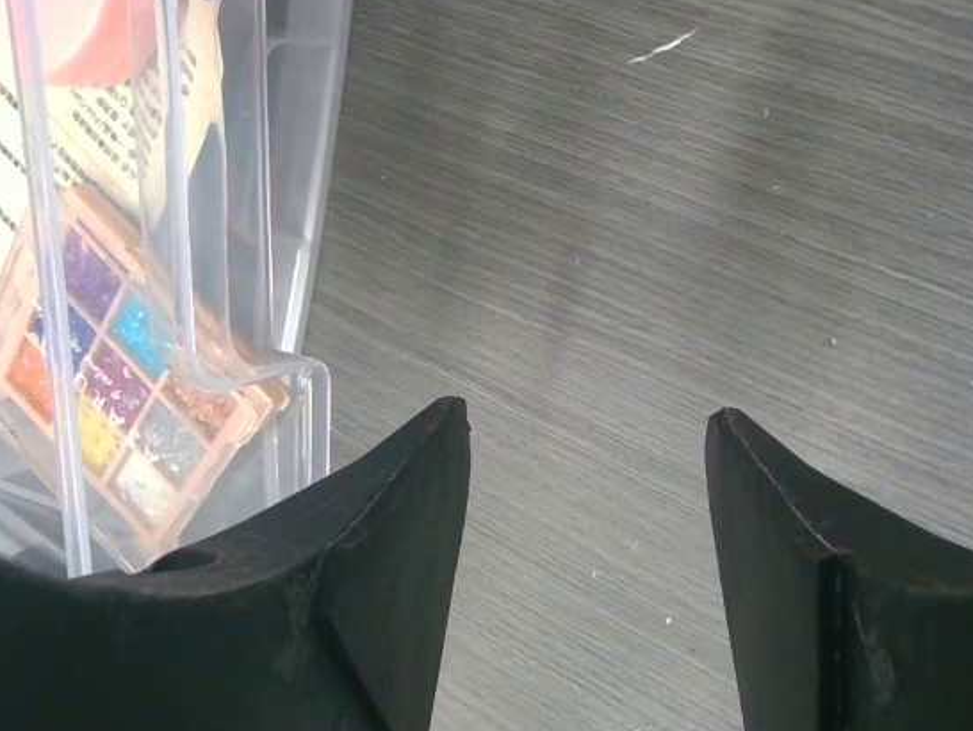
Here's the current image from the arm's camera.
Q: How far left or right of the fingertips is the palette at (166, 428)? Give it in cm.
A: 9.8cm to the left
